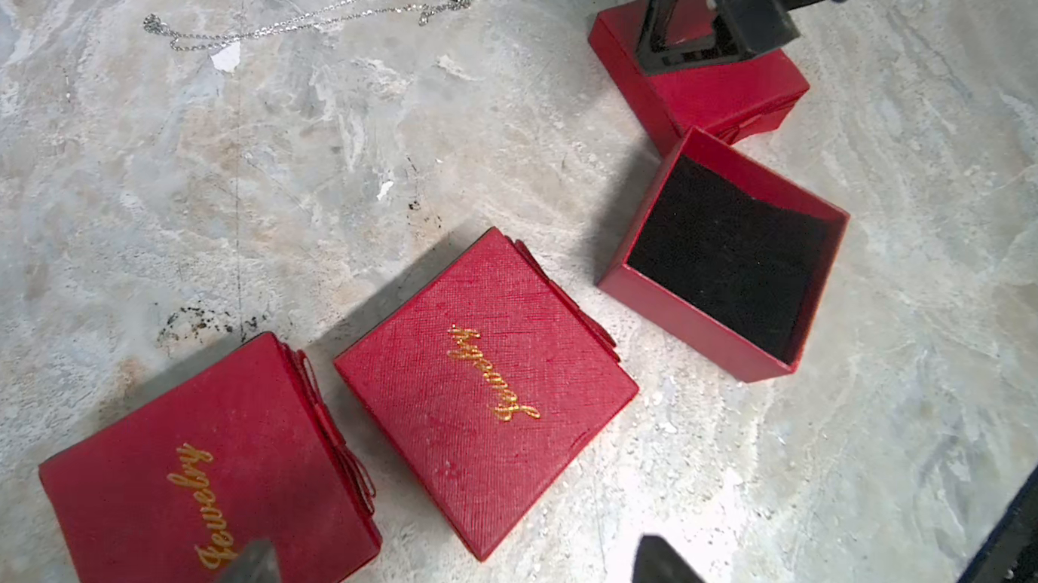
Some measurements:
What's the grasp width for the red box @ (487, 378)?
a) 51mm
b) 87mm
Answer: b
